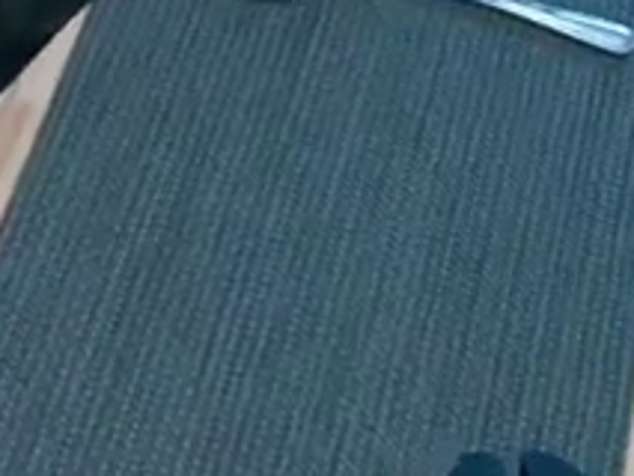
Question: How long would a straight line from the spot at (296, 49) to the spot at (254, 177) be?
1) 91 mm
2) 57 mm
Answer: 1

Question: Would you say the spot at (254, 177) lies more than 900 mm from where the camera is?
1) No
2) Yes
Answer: 1

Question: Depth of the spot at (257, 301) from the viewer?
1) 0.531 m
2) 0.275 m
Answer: 1

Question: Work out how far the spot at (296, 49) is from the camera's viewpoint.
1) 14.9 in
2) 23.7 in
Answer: 2

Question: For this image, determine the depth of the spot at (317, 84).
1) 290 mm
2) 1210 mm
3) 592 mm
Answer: 3

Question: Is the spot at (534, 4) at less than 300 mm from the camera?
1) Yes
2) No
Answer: 2

